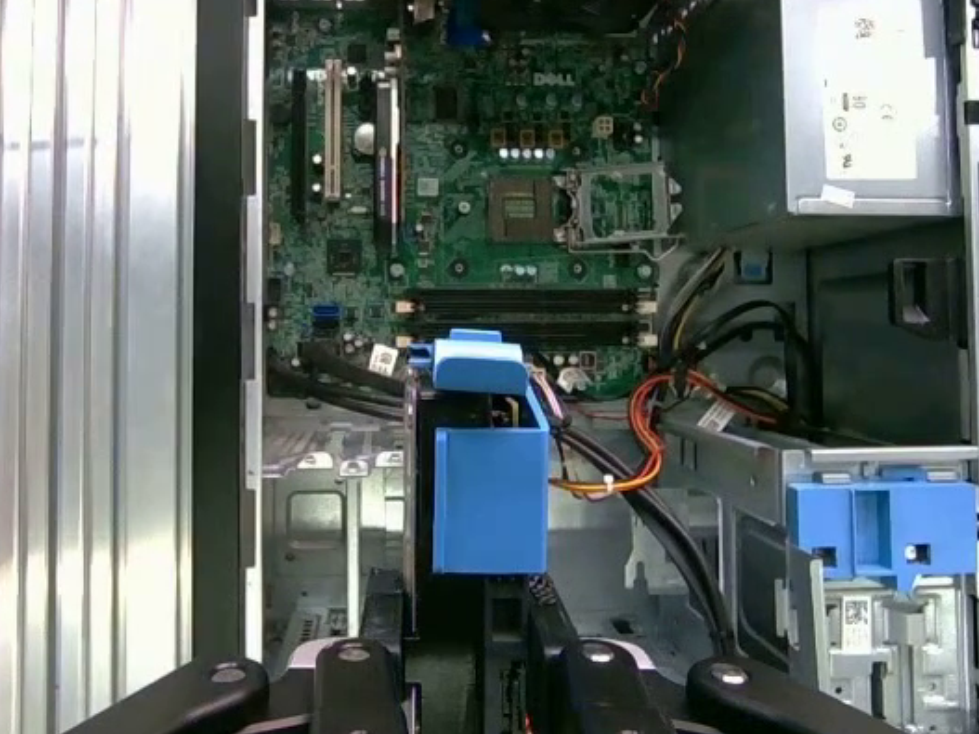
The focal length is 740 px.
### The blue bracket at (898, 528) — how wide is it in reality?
43 mm or so.

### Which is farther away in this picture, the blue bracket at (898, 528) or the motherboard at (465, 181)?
The motherboard is the farther one.

